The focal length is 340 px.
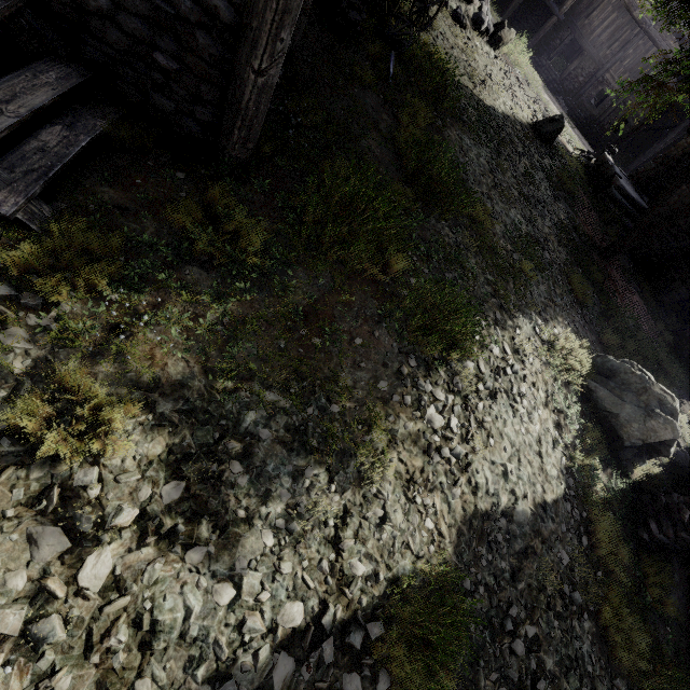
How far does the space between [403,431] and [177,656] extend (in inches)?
119

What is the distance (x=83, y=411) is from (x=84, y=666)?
1.79 meters

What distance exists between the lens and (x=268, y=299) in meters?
4.38

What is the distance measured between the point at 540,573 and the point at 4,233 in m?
7.30

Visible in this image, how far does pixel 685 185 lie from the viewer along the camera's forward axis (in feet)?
50.6

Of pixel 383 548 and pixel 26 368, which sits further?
pixel 383 548

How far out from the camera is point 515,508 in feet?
16.2

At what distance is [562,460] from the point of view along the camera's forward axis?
239 inches

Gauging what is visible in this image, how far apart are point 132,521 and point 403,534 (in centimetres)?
279

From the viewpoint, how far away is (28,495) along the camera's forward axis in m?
2.63

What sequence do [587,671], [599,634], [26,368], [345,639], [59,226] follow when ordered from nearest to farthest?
[26,368]
[345,639]
[59,226]
[587,671]
[599,634]

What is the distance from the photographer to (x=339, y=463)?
398 centimetres

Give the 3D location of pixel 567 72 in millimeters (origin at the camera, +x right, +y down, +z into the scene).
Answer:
(15457, -18901, 23953)

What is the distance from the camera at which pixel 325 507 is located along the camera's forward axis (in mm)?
3734

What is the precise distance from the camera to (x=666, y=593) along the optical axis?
243 inches

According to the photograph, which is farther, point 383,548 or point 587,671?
point 587,671

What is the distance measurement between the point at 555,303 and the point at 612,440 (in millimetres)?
3266

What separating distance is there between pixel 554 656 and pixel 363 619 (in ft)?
9.53

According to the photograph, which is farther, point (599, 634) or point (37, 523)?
point (599, 634)

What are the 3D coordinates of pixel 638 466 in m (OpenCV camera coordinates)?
(5.92, 2.44, 6.95)

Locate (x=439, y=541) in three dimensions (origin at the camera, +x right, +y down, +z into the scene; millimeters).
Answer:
(1149, 2397, 4203)

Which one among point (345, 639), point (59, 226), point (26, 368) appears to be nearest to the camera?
point (26, 368)

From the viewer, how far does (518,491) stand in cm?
507
